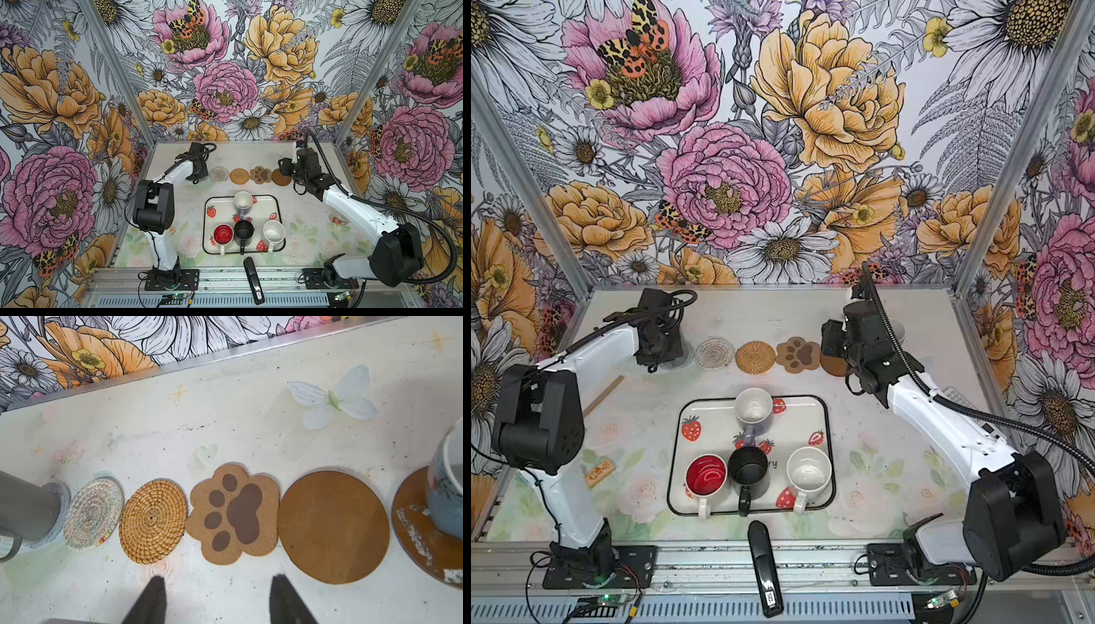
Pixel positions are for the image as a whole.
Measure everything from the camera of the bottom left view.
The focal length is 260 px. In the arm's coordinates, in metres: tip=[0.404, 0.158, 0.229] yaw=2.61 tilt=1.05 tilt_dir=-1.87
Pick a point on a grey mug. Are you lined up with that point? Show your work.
Grey mug: pixel (6, 504)
Going straight down, the gripper lands at: (293, 601)
Gap right in the picture ≈ -0.359 m
Gap up in the picture ≈ 0.113 m
Picture right, in the arm's axes = (cos(yaw), sin(yaw)) = (cos(2.61), sin(2.61)) = (-0.862, 0.507)
Picture up, in the arm's axes = (-sin(yaw), cos(yaw)) = (-0.507, -0.862)
Move = gap right × picture right + gap up × picture up = -0.359 × (-0.862, 0.507) + 0.113 × (-0.507, -0.862) = (0.252, -0.279) m
Target = tip + move = (0.404, 0.158) + (0.252, -0.279) = (0.656, -0.121) m
Length of the move = √(0.252² + (-0.279)²) = 0.376 m
Lined up (within 0.02 m)? 0.376 ≥ 0.02, so no
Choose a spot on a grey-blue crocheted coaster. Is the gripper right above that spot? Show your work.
Grey-blue crocheted coaster: pixel (63, 495)
Going straight down, the gripper lands at: (293, 601)
Gap right in the picture ≈ -0.365 m
Gap up in the picture ≈ 0.154 m
Picture right, in the arm's axes = (cos(yaw), sin(yaw)) = (cos(2.61), sin(2.61)) = (-0.862, 0.507)
Picture up, in the arm's axes = (-sin(yaw), cos(yaw)) = (-0.507, -0.862)
Move = gap right × picture right + gap up × picture up = -0.365 × (-0.862, 0.507) + 0.154 × (-0.507, -0.862) = (0.237, -0.318) m
Target = tip + move = (0.404, 0.158) + (0.237, -0.318) = (0.641, -0.160) m
Length of the move = √(0.237² + (-0.318)²) = 0.397 m
Lined up (within 0.02 m)? 0.397 ≥ 0.02, so no
